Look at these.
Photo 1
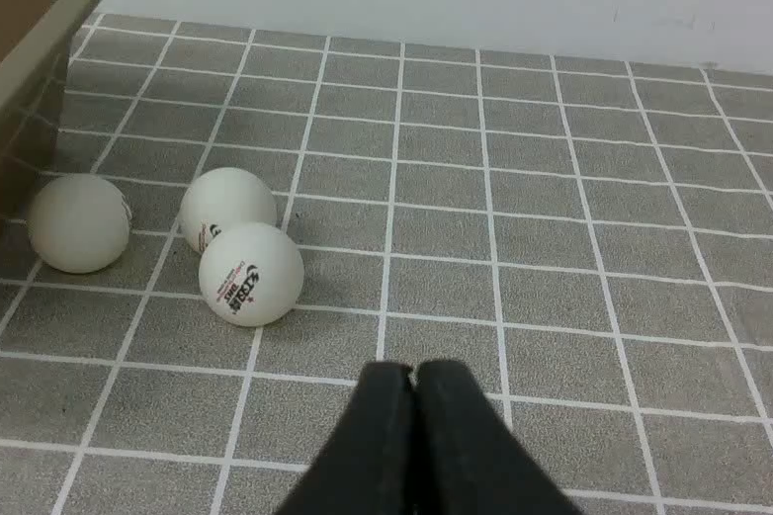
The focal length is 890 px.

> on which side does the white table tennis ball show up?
left
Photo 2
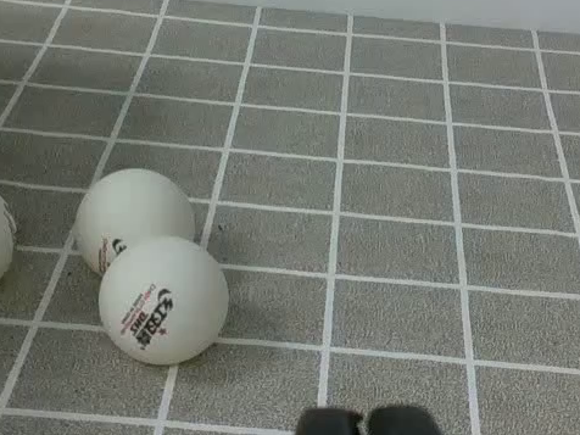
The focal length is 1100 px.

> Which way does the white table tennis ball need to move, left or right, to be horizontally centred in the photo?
right
